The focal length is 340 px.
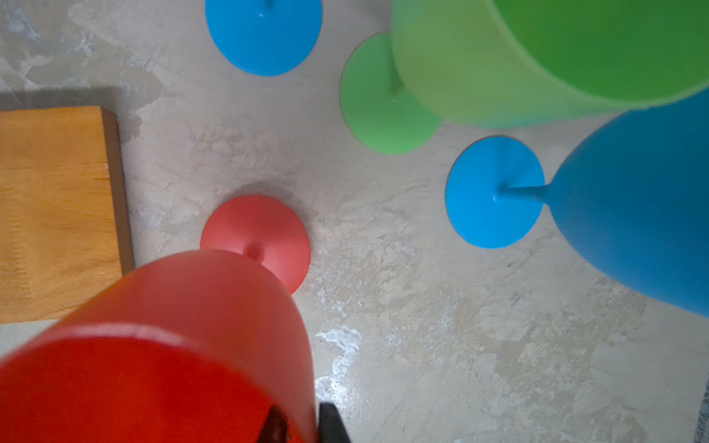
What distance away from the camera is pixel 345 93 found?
23.6 cm

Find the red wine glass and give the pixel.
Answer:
(138, 408)

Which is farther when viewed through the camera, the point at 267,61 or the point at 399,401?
the point at 399,401

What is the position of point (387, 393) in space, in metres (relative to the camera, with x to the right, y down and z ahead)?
(0.023, 0.124, 0.262)

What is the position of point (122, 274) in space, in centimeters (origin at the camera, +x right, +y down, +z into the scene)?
(-14.7, 3.1, 19.4)

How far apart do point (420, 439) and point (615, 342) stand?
17.2 centimetres

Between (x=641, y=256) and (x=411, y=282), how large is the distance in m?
0.142

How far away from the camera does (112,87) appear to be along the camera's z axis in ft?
0.662

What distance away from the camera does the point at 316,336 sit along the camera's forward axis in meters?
0.246

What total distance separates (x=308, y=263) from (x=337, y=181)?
5.8 centimetres

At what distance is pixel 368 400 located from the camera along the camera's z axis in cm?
25.9

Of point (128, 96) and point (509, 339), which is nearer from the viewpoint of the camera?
point (128, 96)

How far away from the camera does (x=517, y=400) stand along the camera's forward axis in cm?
28.8

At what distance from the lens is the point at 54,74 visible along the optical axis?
193mm

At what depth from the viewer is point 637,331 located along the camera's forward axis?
30.7 centimetres

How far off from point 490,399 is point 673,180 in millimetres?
217

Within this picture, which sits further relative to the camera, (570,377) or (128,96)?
(570,377)

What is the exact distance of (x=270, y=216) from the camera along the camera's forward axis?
0.224m
